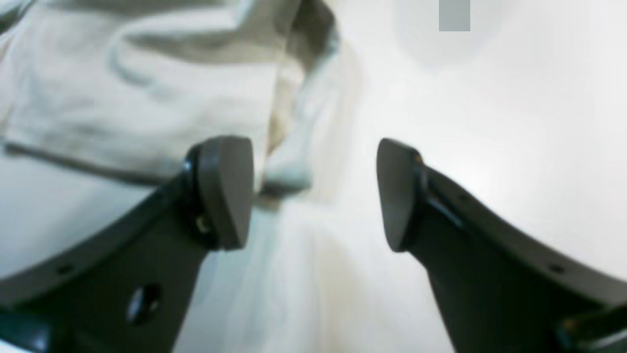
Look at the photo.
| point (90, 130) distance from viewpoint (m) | 0.150 |
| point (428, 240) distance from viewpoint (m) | 0.079 |
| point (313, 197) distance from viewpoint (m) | 0.165 |
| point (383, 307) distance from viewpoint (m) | 0.159 |
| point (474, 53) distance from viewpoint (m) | 0.192 |
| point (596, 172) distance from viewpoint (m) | 0.189 |
